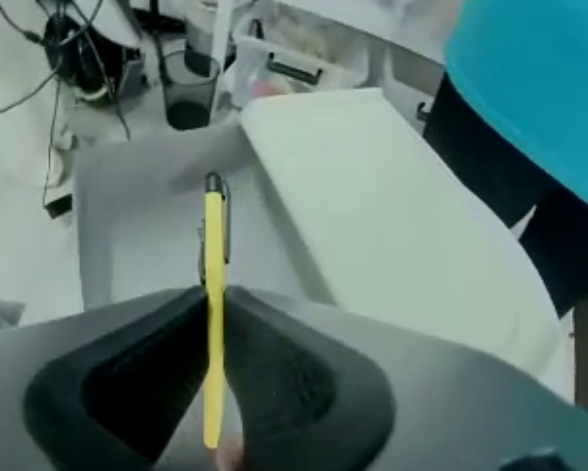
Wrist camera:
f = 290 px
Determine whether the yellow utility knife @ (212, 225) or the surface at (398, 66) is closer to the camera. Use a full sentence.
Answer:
Of the surface at (398, 66) and the yellow utility knife @ (212, 225), the one nearer the lens is the yellow utility knife @ (212, 225).
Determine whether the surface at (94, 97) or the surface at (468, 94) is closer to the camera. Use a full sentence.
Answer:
Of the surface at (468, 94) and the surface at (94, 97), the one nearer the lens is the surface at (468, 94).
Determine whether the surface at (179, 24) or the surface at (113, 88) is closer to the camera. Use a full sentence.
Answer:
Of the surface at (113, 88) and the surface at (179, 24), the one nearer the lens is the surface at (113, 88).
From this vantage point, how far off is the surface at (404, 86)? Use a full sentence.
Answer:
From the lens, the surface at (404, 86) is about 84.1 cm away.
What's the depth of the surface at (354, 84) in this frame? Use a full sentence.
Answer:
The surface at (354, 84) has a depth from the camera of 79.5 cm.
